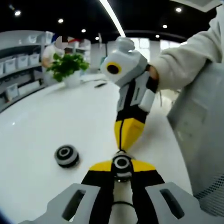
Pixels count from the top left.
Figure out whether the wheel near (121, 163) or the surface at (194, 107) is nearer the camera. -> I'd say the wheel near (121, 163).
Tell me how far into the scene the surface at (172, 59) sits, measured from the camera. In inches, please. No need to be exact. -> Roughly 7 inches.
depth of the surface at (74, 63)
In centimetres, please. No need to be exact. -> I'd say 64 centimetres.
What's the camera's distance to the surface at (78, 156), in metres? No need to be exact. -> Around 0.15 metres.
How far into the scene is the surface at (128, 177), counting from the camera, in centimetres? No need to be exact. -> It's about 10 centimetres away.
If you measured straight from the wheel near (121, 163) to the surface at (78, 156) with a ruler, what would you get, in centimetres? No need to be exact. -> Just about 7 centimetres.
